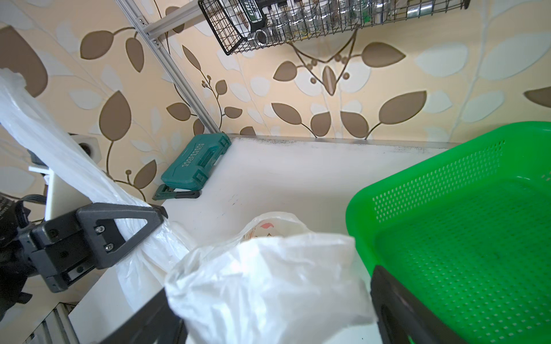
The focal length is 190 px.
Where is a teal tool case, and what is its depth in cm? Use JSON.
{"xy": [186, 175], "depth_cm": 69.1}
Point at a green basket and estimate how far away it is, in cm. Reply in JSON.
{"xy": [452, 222], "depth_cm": 34.6}
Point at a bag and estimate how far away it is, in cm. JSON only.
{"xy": [238, 308], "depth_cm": 7.0}
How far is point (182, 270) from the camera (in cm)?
7.9
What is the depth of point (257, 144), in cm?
73.7
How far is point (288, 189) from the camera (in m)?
0.54
